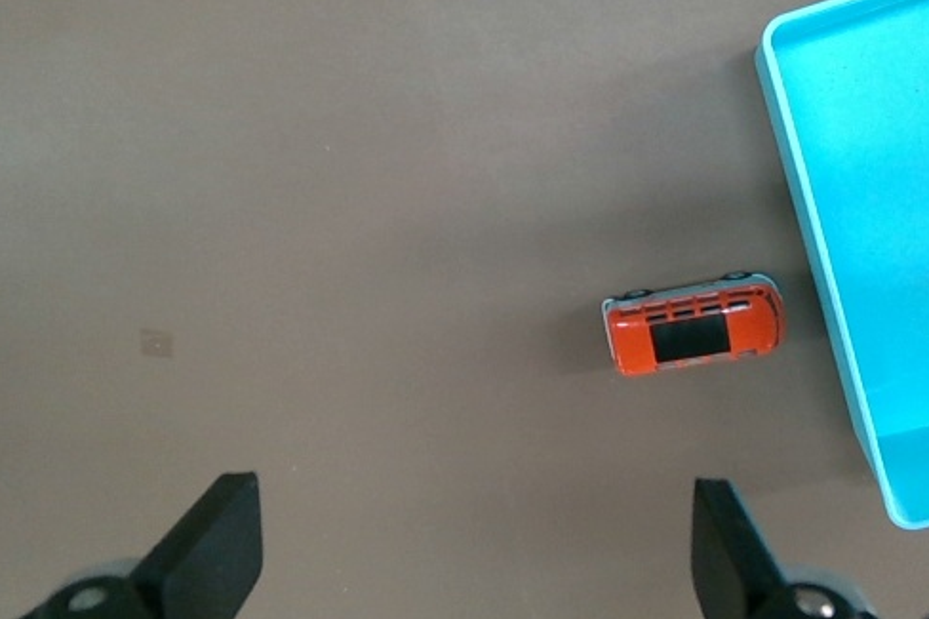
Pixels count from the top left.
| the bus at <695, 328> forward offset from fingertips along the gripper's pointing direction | 322 mm. |
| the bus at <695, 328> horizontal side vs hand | Right. |
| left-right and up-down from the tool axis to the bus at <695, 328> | 123 mm to the right, then 43 mm down. |
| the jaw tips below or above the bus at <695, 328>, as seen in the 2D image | Below. |
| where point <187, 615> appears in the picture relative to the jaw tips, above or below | Below. |
